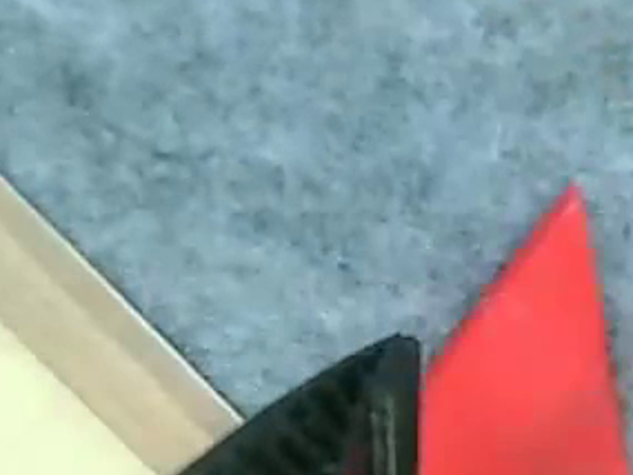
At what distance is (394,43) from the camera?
0.126 meters

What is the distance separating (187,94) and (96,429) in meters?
0.053

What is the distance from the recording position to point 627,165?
12.6cm

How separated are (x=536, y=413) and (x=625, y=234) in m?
0.028

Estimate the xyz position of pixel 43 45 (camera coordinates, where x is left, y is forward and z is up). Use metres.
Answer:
(0.035, 0.136, 0.025)

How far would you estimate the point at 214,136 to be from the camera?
13.6 centimetres

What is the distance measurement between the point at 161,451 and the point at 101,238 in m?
0.031

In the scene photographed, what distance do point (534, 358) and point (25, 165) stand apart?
0.240 ft

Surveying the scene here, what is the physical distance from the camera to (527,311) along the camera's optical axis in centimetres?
13.1

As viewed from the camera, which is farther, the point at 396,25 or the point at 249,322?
the point at 249,322

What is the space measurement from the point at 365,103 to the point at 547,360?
42mm

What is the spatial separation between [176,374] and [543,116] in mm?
61

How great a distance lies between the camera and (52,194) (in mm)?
144

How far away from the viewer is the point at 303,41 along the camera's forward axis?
0.421ft

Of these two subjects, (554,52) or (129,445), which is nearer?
(554,52)

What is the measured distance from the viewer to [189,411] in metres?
0.145

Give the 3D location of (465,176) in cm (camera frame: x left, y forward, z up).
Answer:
(-1.9, 13.1, 0.8)

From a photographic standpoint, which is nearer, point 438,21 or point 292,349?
point 438,21

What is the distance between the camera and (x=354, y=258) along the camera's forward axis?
0.139m

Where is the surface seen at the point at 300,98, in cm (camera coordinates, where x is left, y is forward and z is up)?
(0.2, 13.1, 1.8)

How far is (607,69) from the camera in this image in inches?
4.79
